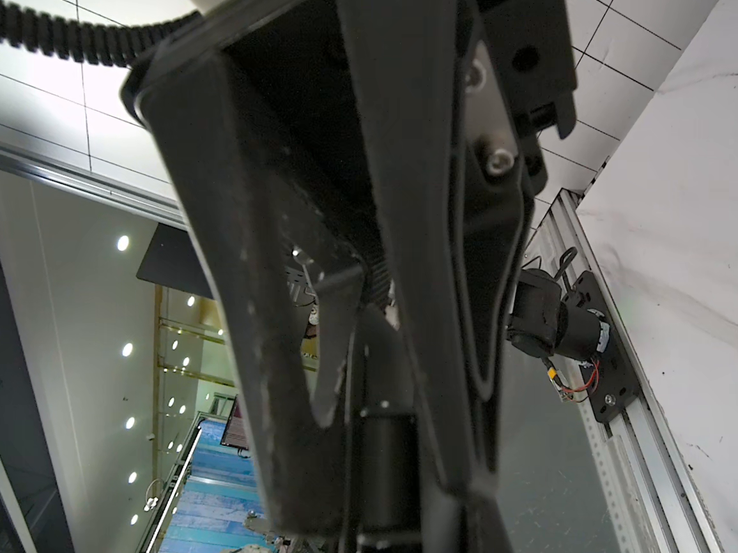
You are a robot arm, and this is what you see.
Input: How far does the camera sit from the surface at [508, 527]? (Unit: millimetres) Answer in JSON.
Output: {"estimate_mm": 605}
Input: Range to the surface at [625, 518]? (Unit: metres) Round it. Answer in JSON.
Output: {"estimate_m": 0.40}
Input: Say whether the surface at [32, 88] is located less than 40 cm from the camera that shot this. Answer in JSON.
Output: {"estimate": false}
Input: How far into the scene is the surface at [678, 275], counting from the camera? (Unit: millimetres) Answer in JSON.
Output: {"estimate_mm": 415}
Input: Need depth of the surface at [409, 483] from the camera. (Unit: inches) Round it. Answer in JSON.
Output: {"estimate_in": 3}
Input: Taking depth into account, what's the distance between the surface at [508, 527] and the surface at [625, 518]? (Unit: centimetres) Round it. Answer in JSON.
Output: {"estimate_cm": 24}
